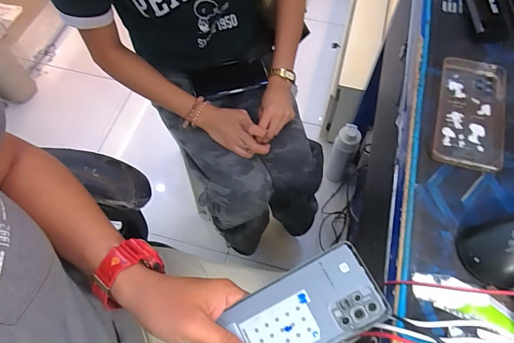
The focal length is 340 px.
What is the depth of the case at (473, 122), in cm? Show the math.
Edges: (468, 59), (469, 168)
Real span: about 13.6 cm
Apparent span = sqrt((469 - 468)^2 + (168 - 59)^2) = 109 px
Distance from the camera = focal length * real span / apparent span = 340 * 13.6 / 109 = 42.4 cm
